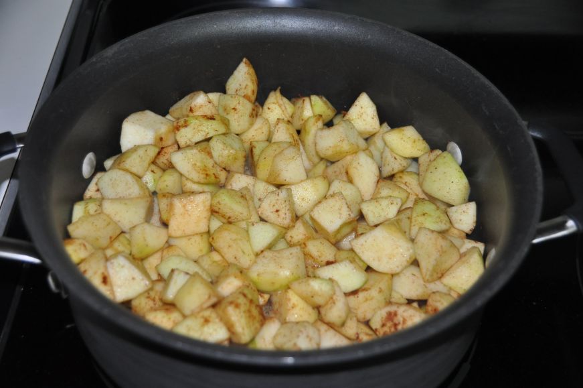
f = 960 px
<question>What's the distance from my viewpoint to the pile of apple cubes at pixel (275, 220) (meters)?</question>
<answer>0.609 meters</answer>
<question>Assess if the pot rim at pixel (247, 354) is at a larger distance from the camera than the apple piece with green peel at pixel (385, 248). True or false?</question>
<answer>false</answer>
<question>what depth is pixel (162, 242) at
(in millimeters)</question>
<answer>597 millimeters</answer>
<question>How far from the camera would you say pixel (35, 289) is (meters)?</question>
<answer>0.630 meters</answer>
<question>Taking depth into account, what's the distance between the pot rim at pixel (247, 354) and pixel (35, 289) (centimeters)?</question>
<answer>22.2 centimeters</answer>
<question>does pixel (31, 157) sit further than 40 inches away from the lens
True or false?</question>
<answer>false</answer>
